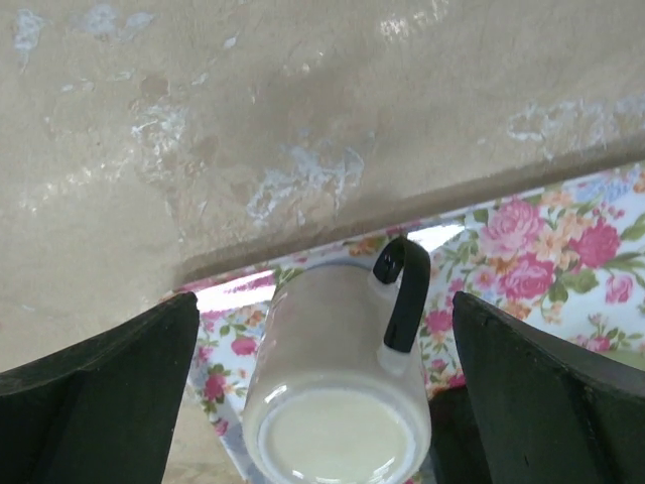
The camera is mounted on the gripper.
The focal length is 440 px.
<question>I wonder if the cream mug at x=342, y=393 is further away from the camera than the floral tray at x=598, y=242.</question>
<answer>no</answer>
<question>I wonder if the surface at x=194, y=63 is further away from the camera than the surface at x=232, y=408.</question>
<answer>no</answer>
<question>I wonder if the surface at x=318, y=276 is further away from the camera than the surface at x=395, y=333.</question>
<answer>yes</answer>
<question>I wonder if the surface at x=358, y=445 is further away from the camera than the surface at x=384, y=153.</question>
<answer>no</answer>
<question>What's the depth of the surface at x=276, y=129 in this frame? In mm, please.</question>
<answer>Looks like 220mm.</answer>
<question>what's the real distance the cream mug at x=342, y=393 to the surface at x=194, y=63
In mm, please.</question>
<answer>Estimated: 165mm.</answer>
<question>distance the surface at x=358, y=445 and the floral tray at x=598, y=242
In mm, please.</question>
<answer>Estimated: 167mm.</answer>
